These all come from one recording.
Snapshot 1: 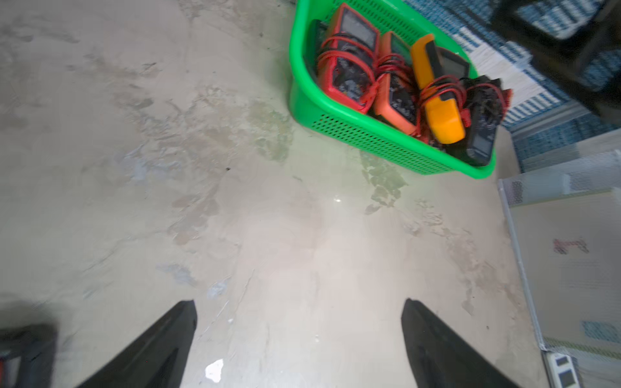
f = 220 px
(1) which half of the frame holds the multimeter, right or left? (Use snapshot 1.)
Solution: right
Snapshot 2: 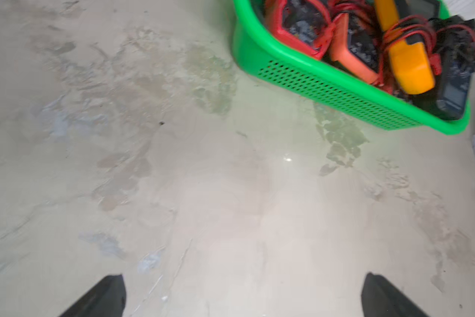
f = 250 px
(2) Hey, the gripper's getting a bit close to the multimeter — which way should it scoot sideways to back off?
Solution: left
